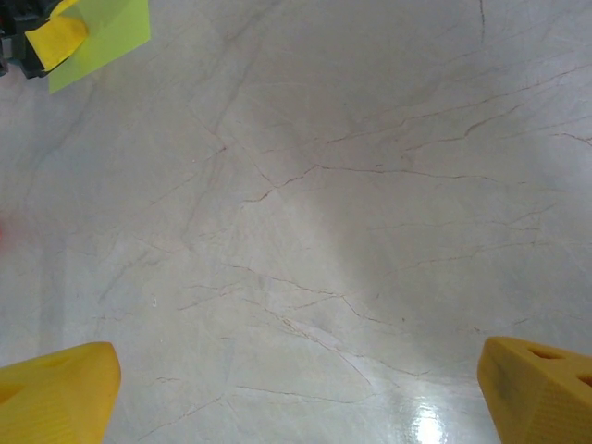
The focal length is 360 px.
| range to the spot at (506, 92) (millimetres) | 182 |
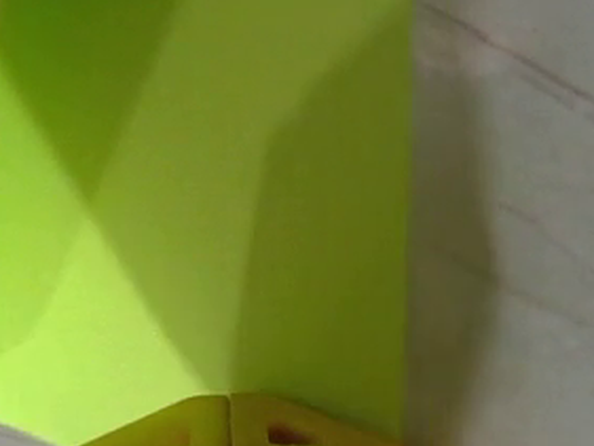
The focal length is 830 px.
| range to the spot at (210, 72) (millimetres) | 71 |
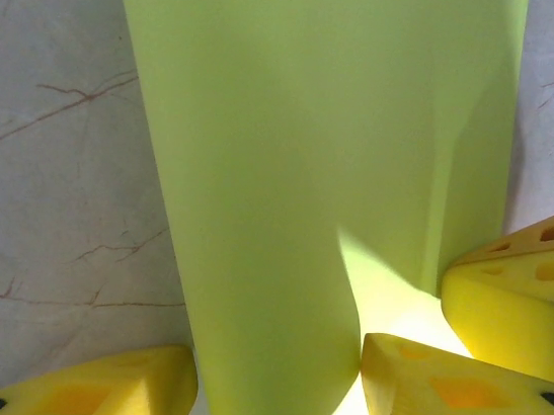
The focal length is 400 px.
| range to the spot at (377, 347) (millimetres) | 83 |
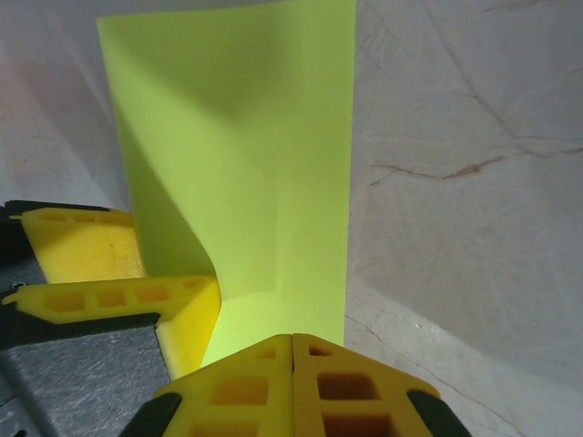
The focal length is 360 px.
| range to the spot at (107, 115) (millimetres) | 171 |
